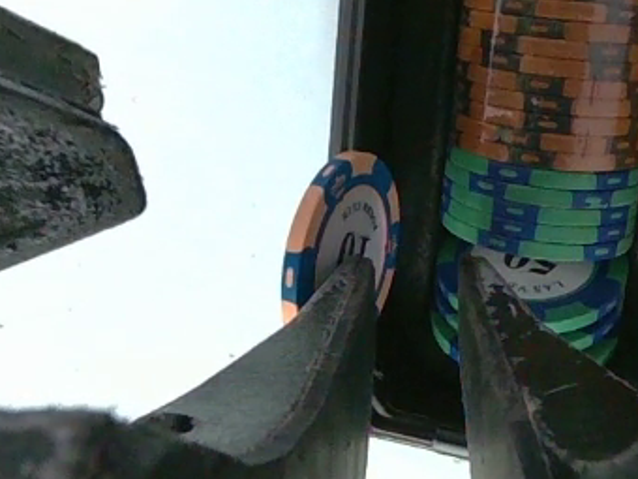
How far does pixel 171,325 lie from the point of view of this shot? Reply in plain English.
The depth is 24.0 centimeters.
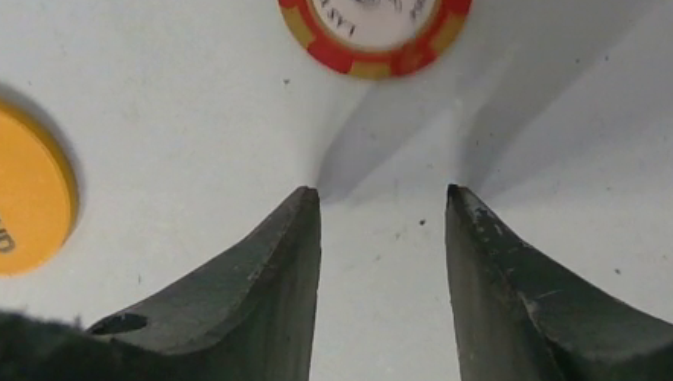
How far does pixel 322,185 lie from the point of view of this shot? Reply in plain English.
The depth is 15.4 centimeters.
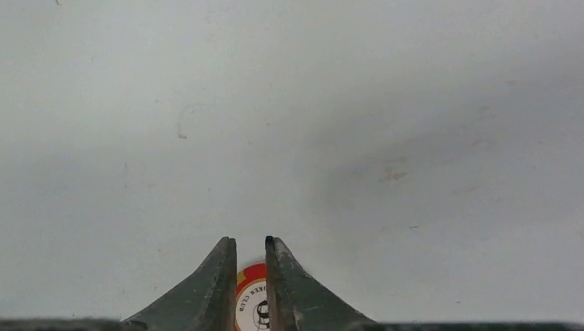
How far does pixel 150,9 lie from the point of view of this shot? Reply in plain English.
The depth is 20.4 centimeters.
